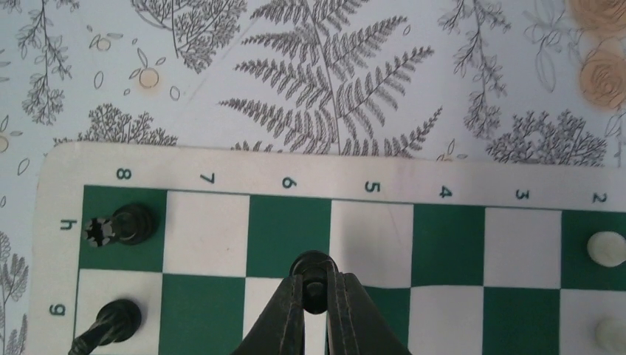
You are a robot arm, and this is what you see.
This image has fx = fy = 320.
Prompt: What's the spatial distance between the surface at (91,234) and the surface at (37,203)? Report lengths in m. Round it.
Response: 0.05 m

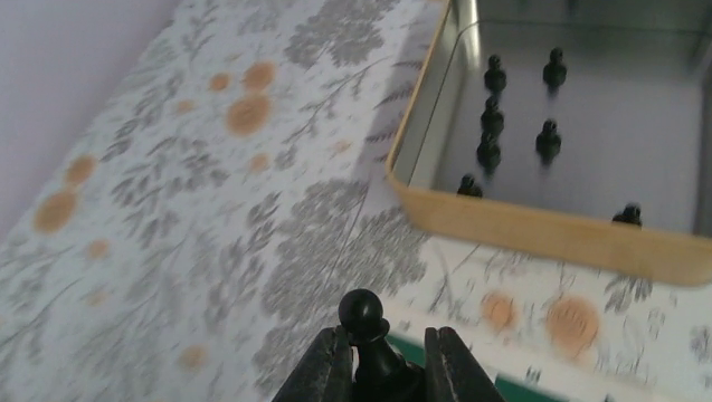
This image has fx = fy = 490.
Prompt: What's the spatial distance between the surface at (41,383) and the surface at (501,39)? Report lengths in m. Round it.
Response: 0.40 m

